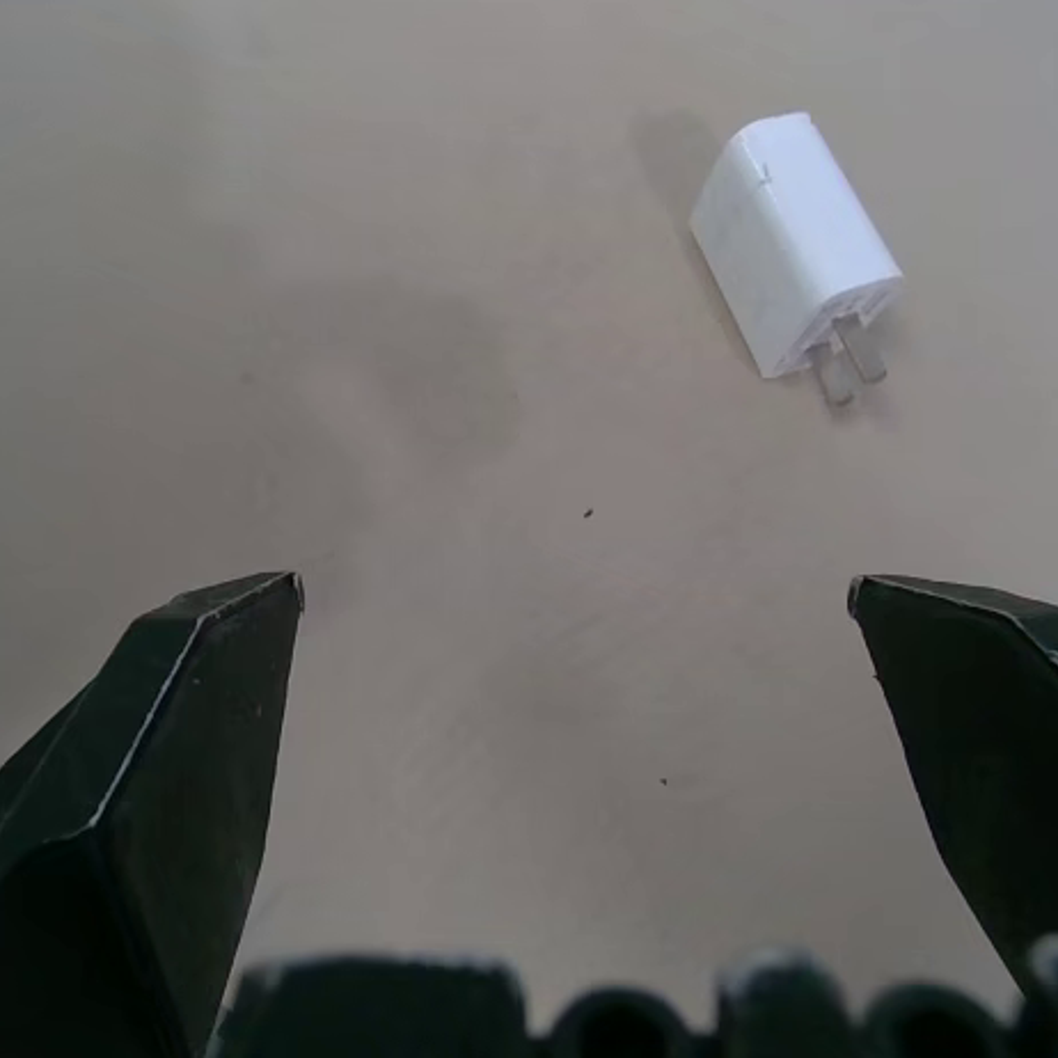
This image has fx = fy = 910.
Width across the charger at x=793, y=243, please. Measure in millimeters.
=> Roughly 33mm.
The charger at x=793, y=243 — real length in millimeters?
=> 58mm, roughly.
